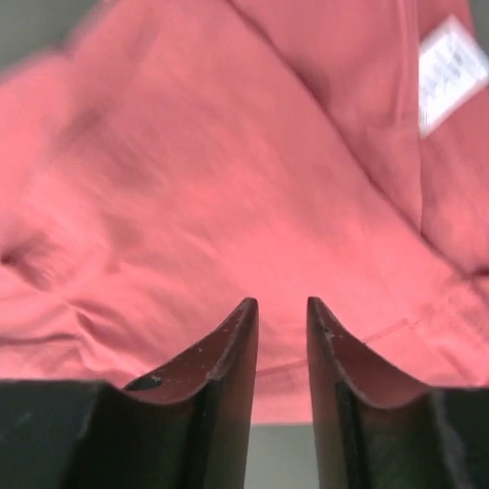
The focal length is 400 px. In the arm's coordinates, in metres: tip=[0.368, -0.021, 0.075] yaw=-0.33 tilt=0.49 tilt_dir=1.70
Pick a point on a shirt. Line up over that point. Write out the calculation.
Shirt: pixel (220, 183)
Where the gripper would land: (307, 245)
Error right in the image ≈ -0.044 m
Error up in the image ≈ 0.028 m
Image right, in the arm's axes = (cos(yaw), sin(yaw)) = (cos(-0.33), sin(-0.33)) = (0.946, -0.324)
Image up, in the arm's axes = (-sin(yaw), cos(yaw)) = (0.324, 0.946)
Move = error right × image right + error up × image up = -0.044 × (0.946, -0.324) + 0.028 × (0.324, 0.946) = (-0.033, 0.041) m
Target = tip + move = (0.368, -0.021) + (-0.033, 0.041) = (0.335, 0.020) m
Distance to move = √((-0.033)² + 0.041²) = 0.053 m
Already lined up (within 0.02 m)? 0.053 ≥ 0.02, so no
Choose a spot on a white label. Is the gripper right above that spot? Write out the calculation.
White label: pixel (452, 73)
Where the gripper would land: (307, 245)
Error right in the image ≈ 0.054 m
Error up in the image ≈ 0.079 m
Image right, in the arm's axes = (cos(yaw), sin(yaw)) = (cos(-0.33), sin(-0.33)) = (0.946, -0.324)
Image up, in the arm's axes = (-sin(yaw), cos(yaw)) = (0.324, 0.946)
Move = error right × image right + error up × image up = 0.054 × (0.946, -0.324) + 0.079 × (0.324, 0.946) = (0.077, 0.057) m
Target = tip + move = (0.368, -0.021) + (0.077, 0.057) = (0.445, 0.036) m
Distance to move = √(0.077² + 0.057²) = 0.096 m
Lined up (within 0.02 m)? 0.096 ≥ 0.02, so no
